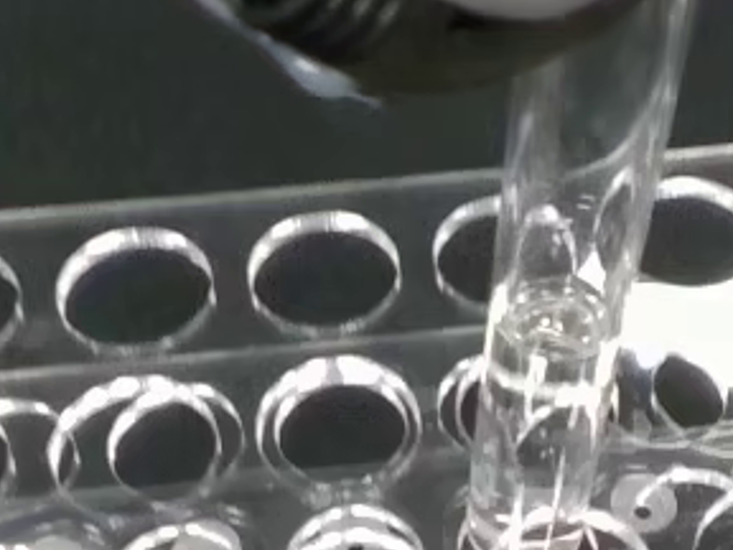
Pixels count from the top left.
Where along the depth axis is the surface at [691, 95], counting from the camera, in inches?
12.5 inches

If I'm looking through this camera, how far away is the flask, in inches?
no flask in view

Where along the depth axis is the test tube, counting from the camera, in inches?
5.9 inches

